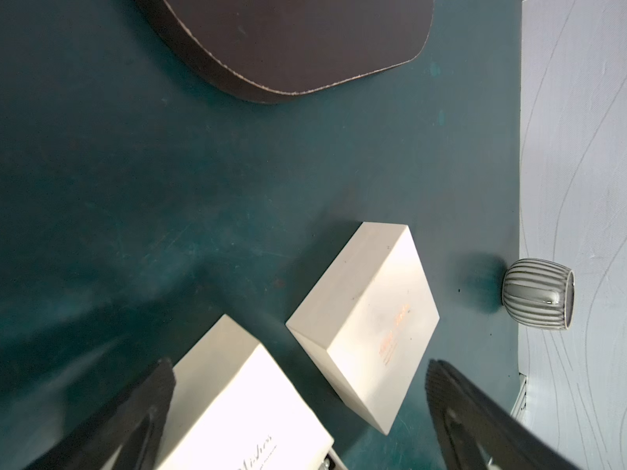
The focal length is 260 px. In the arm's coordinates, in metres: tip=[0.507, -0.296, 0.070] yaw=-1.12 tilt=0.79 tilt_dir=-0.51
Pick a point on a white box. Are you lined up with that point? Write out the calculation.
White box: pixel (363, 322)
Where the gripper would land, going straight down: (274, 356)
Offset right in the picture ≈ 0.058 m
Offset up in the picture ≈ 0.000 m
Picture right, in the arm's axes = (cos(yaw), sin(yaw)) = (cos(-1.12), sin(-1.12)) = (0.436, -0.900)
Picture up, in the arm's axes = (-sin(yaw), cos(yaw)) = (0.900, 0.436)
Move = offset right × picture right + offset up × picture up = 0.058 × (0.436, -0.900) + 0.000 × (0.900, 0.436) = (0.025, -0.052) m
Goal = tip + move = (0.507, -0.296) + (0.025, -0.052) = (0.532, -0.348) m
Length of the move = √(0.025² + (-0.052)²) = 0.058 m
Lined up (within 0.02 m)? 0.058 ≥ 0.02, so no
